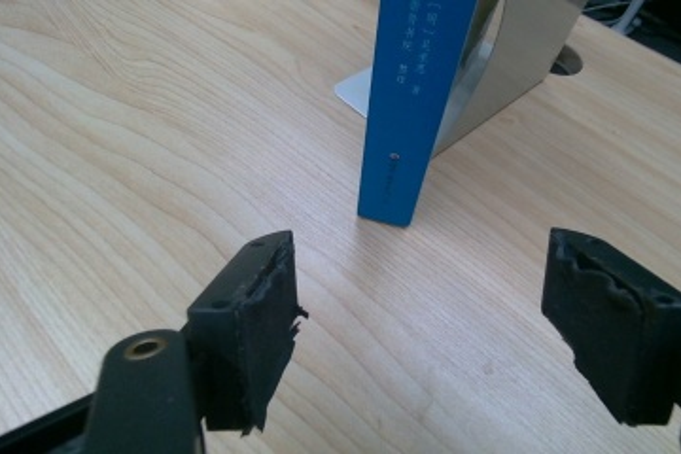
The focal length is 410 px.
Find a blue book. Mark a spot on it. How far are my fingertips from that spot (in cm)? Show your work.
Where the fingertips would meet: pixel (419, 250), depth ≈ 11.2 cm
Blue book: pixel (422, 27), depth ≈ 12.7 cm
Forward = object depth − fingertip depth = 12.7 − 11.2 = 1.5 cm
Right of the fingertips ≈ 0.2 cm
Down from the fingertips ≈ -6.9 cm
Straight-line distance = √(forward² + right² + down²) = √(1.5² + 0.2² + (-6.9)²) = 7.1 cm
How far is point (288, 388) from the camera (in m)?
0.164
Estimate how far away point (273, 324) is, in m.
0.079
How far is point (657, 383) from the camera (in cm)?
6.9
